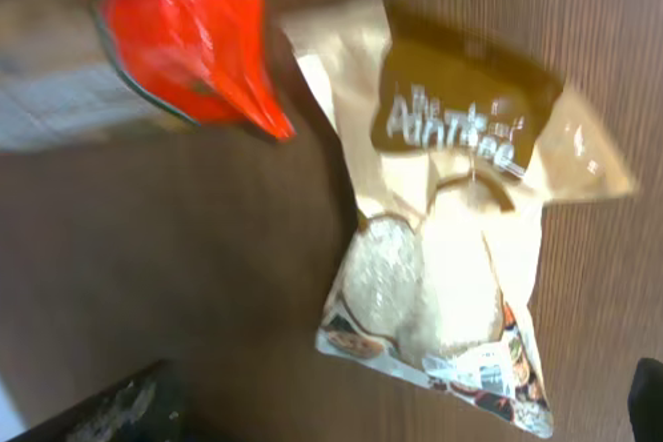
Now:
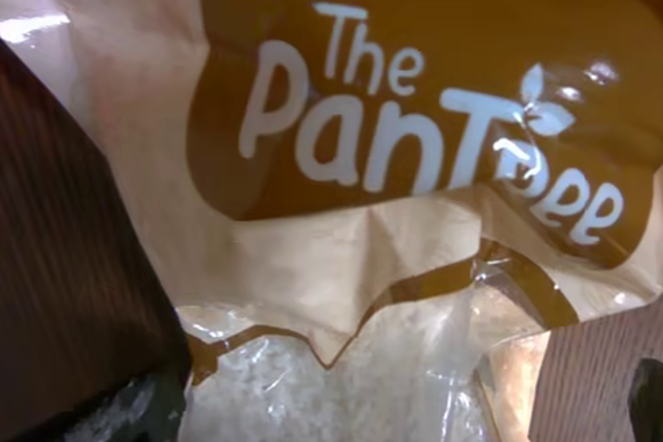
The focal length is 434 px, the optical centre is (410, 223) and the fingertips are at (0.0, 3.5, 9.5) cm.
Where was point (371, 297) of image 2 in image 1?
[431, 193]
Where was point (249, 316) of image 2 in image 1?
[382, 205]
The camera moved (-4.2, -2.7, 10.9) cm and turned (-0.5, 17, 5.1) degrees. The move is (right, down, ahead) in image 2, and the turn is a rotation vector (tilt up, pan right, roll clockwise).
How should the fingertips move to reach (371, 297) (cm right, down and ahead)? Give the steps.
Same point in image 1: (431, 193)
Lens distortion: small
Corrected for the turn = (431, 193) rotated by (0.5, -17, -5.1) degrees = (297, 192)
Disparity in y = 192 - 297 = -105 px
Pixels from centre = 192 - 223 = -31 px
Depth = (focal length × move down - pixels from centre × move ahead) / disparity = (434 × (-2.7) - (-31) × 10.9) / (-105) = (-1171.8 - (-337.9)) / (-105) = -833.9 / (-105) = 7.9 cm
Right of the camera = (x - centre x) × depth / focal length = (371 - 410) × 7.9 / 434 = -0.7 cm
Down from the camera = (y - centre y) × depth / focal length = (297 - 223) × 7.9 / 434 = 1.3 cm
From the fingertips = (right, down, depth) - fingertips = (-0.7, 1.3, 7.9) - (0.0, 3.5, 9.5) = (-0.7, -2.2, -1.6) cm
Would closing now pinch that exact spot? no
